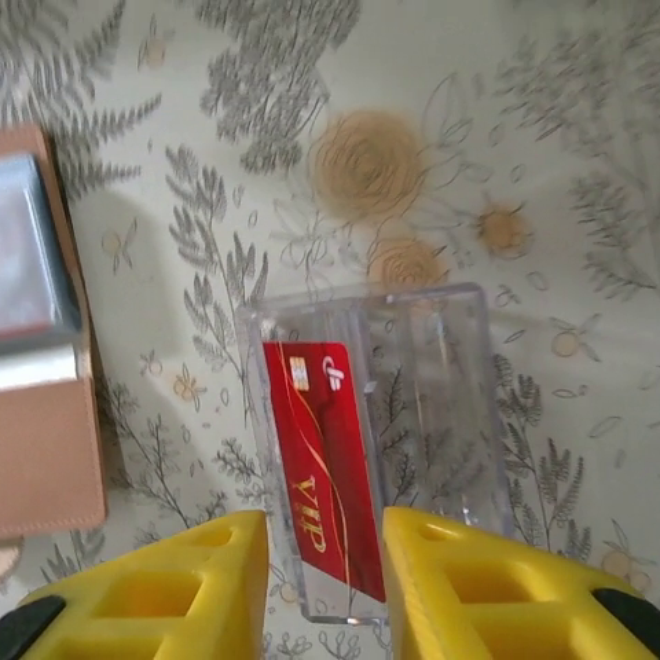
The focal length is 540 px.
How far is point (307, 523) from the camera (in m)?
0.19
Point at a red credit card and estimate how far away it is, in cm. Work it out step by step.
Pixel: (310, 371)
Edges: (304, 342), (342, 581)
Size in the image = sqrt((342 - 304)^2 + (581 - 342)^2) = 242 px
True size ≈ 8.4 cm
Depth = focal length * true size / size in the image = 540 * 8.4 / 242 = 18.7 cm
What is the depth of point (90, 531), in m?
0.23
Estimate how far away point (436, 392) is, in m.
0.21
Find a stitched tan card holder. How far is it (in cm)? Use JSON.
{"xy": [10, 468], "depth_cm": 21.3}
